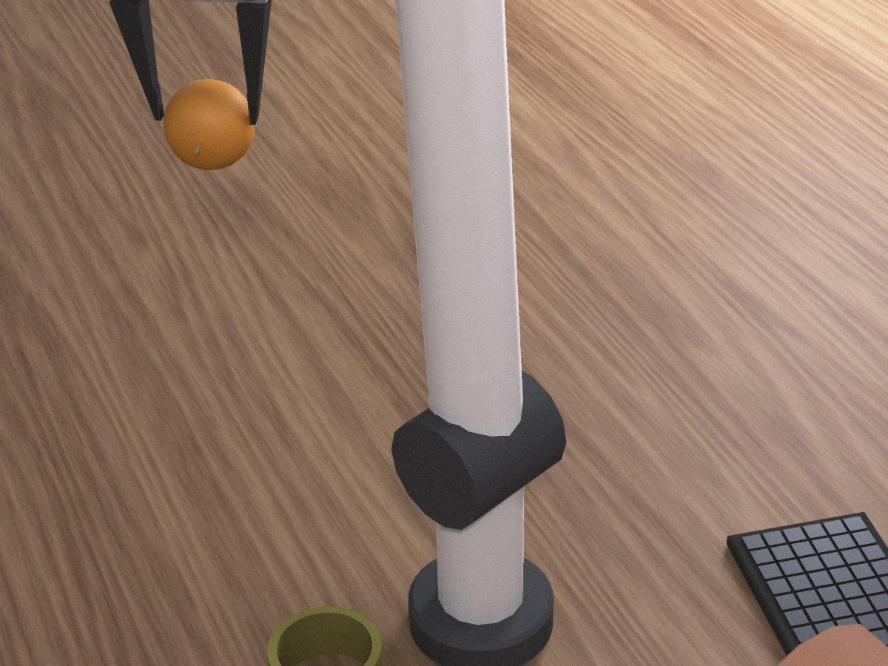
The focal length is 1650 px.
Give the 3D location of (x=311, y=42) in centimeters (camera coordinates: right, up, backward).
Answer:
(-18.6, 40.8, -231.7)

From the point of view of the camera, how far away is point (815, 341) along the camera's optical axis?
1712 mm

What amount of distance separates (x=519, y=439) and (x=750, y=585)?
0.300 m

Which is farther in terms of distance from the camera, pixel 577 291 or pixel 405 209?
pixel 405 209

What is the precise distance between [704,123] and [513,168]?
267 mm

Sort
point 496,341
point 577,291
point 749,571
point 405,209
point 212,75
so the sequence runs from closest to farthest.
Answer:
point 496,341, point 749,571, point 577,291, point 405,209, point 212,75

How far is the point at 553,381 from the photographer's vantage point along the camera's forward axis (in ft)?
5.468

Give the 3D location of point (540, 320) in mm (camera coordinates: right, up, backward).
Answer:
(103, 13, -1754)

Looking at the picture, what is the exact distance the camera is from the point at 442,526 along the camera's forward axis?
130.5cm

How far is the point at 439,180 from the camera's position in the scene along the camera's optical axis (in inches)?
44.03

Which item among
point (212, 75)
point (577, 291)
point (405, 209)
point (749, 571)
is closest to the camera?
point (749, 571)

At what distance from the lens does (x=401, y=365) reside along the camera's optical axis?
169.5 cm

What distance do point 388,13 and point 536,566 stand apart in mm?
1199

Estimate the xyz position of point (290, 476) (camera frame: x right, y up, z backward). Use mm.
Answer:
(-145, -135, -1556)

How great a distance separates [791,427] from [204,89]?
0.658 meters

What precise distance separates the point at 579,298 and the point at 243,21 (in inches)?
24.49

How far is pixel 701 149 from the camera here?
2.047 metres

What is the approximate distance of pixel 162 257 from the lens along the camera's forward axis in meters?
1.870

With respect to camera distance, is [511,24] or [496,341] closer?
[496,341]

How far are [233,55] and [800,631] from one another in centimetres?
127.1

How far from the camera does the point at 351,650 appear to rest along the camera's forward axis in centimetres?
136.0

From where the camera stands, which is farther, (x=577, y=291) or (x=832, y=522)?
(x=577, y=291)

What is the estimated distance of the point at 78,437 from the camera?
161.0 centimetres
